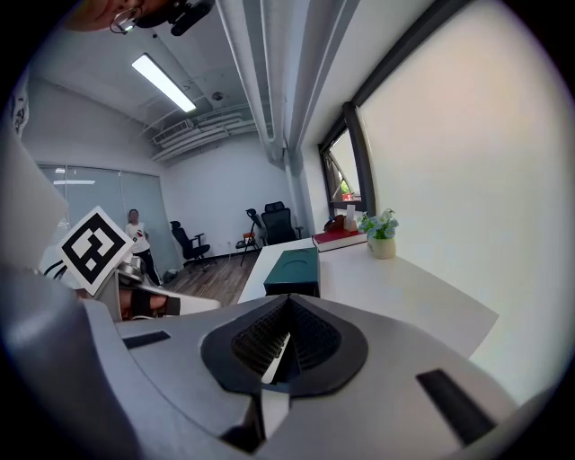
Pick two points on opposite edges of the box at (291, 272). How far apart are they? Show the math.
Real span ≈ 15.0 cm
Edge pixels: (268, 273), (318, 272)
Apparent span = √((318 − 268)² + (273 − 272)²) = 50 px
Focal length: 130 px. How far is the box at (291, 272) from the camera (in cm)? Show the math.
Distance from the camera = focal length × real span / apparent span = 130 × 15.0 / 50 = 39.0 cm
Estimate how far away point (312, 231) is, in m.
2.294
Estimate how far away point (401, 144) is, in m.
0.598
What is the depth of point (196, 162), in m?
2.655
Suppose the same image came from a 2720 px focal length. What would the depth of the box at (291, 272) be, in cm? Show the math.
Distance from the camera = focal length × real span / apparent span = 2720 × 15.0 / 50 = 816.0 cm
